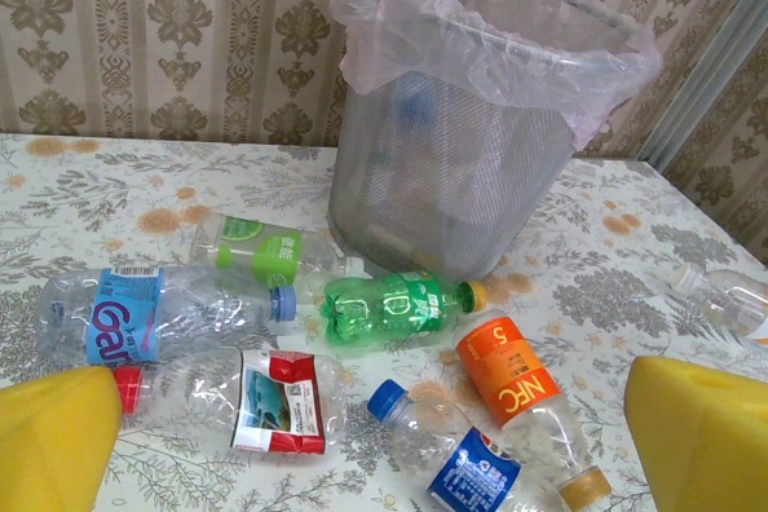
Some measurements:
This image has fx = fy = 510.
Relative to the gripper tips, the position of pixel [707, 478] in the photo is lower.
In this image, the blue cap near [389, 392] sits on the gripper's right.
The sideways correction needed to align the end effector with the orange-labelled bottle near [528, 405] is 0.130 m to the right.
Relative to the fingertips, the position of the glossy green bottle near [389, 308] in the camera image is higher.
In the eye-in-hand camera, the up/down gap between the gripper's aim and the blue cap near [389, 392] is 0.226 m down.
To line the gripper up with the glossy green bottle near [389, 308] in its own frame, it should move 0.024 m to the right and 0.205 m down.
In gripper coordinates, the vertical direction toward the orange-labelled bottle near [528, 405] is down.
